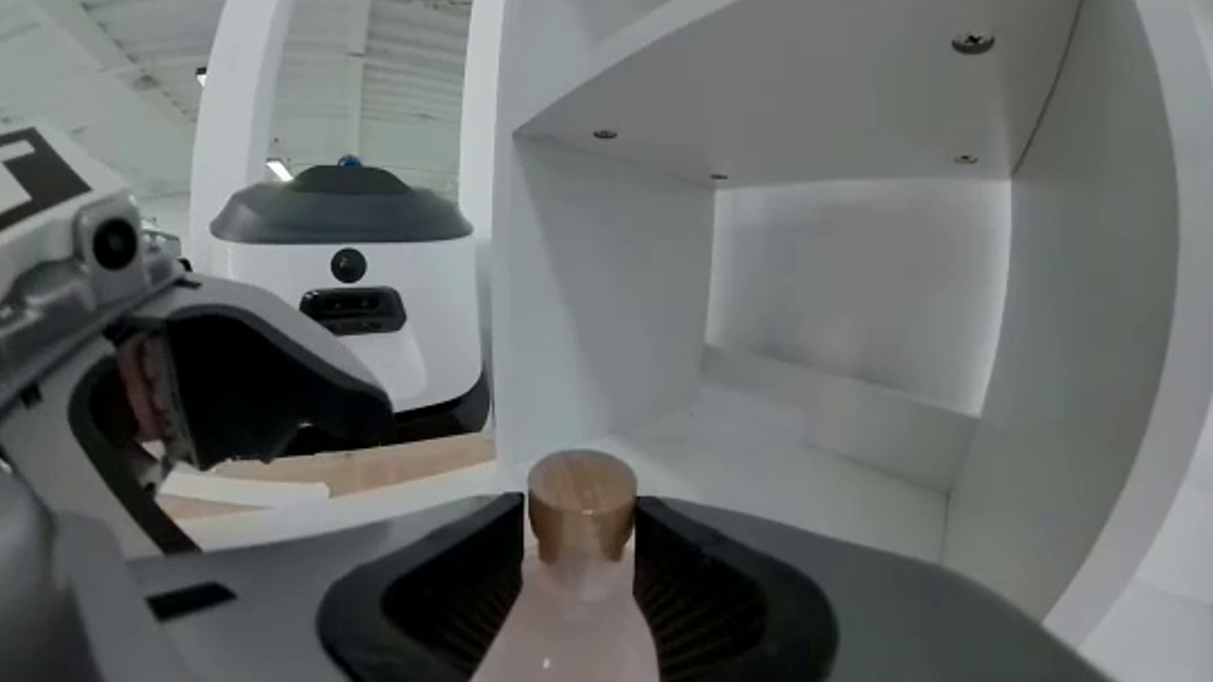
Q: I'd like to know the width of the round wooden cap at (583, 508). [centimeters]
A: 2.3
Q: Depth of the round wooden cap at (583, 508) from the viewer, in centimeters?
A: 6.9
